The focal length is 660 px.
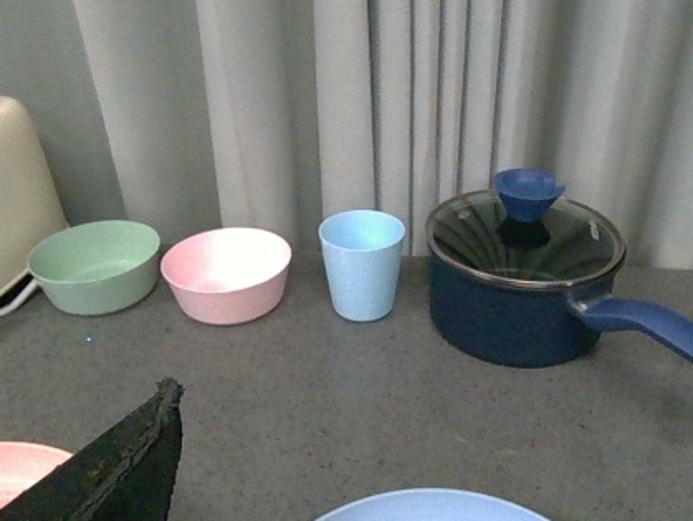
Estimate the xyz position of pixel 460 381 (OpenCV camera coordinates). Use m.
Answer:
(0.092, 0.098, 0.527)

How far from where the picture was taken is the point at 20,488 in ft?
1.384

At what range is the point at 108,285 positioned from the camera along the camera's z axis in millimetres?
607

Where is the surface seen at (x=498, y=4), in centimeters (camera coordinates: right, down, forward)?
(13.0, -22.0, 55.5)

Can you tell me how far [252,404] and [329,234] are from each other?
18.9cm

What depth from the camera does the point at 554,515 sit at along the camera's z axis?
41.0cm

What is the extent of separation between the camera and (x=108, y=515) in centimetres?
8.0

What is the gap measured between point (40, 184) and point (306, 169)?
10.30 inches

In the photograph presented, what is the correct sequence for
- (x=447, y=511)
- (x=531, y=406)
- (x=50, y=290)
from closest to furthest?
(x=447, y=511)
(x=531, y=406)
(x=50, y=290)

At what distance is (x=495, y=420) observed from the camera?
0.485 meters

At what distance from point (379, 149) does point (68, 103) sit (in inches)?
13.02

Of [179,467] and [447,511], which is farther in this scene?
[179,467]

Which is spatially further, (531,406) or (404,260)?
(404,260)

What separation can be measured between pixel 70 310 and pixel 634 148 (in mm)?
561

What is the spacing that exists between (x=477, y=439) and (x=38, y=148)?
0.503 metres

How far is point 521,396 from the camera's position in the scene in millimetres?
508

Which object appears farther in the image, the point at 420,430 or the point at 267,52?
the point at 267,52

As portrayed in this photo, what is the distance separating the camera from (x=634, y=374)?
523 mm

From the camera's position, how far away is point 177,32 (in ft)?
2.129

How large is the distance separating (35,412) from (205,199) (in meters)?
0.300

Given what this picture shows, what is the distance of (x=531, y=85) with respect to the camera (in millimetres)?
602

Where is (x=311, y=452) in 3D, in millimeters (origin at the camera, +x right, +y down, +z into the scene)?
(-24, 135, 467)

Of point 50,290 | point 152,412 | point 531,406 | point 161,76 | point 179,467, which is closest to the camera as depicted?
point 152,412
